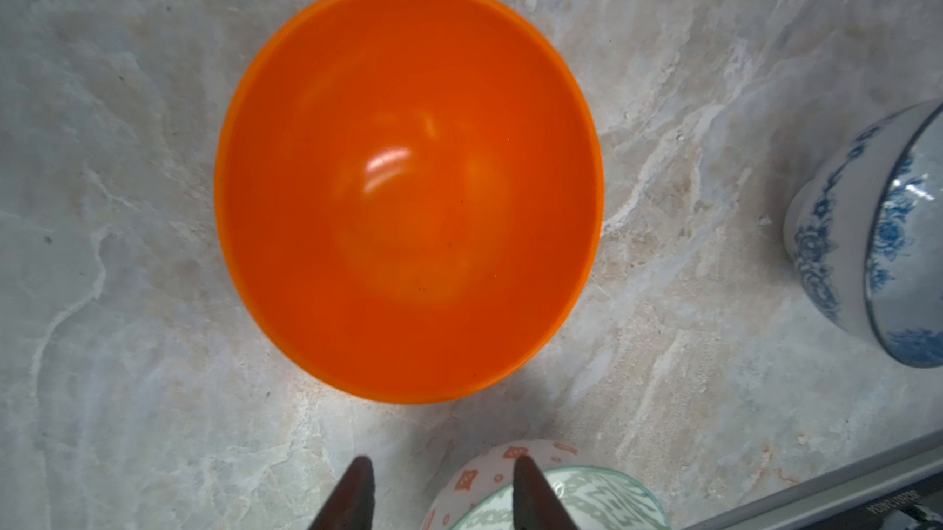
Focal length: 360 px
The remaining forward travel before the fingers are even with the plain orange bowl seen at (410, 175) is 0.085 metres.
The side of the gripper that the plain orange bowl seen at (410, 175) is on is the left.
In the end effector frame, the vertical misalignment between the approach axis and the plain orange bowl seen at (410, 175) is 0.053 metres up.
